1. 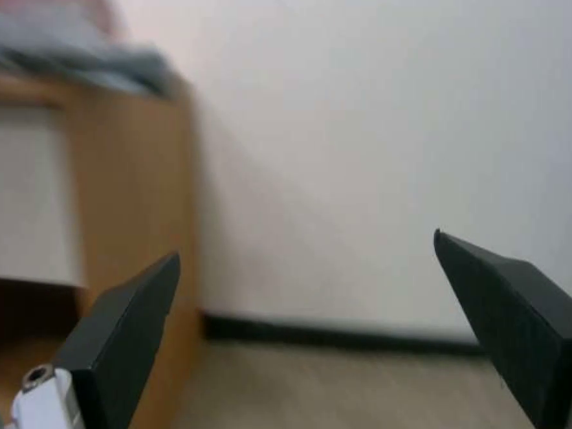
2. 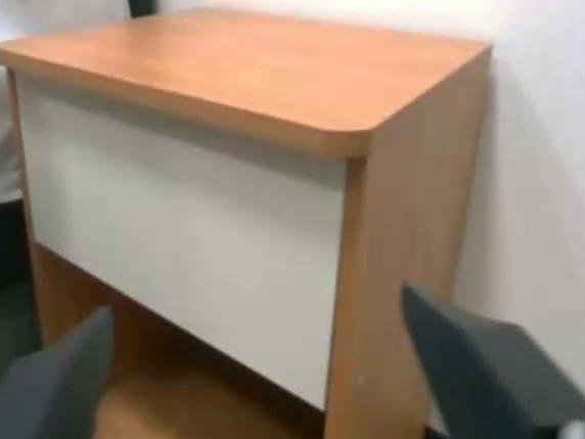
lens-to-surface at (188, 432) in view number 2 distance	64.5 centimeters
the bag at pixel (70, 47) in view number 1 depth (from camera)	31.9 centimeters
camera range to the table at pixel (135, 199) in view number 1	42.8 centimeters
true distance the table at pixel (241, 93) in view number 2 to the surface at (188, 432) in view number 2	39.9 centimeters
